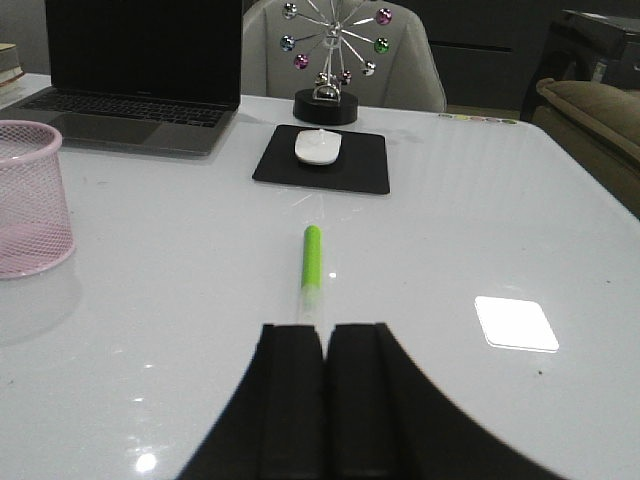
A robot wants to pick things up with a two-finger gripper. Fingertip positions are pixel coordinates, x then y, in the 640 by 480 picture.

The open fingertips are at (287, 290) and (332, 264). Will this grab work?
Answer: No

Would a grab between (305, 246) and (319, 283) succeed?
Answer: No

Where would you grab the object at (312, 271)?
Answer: [[291, 259], [332, 262]]

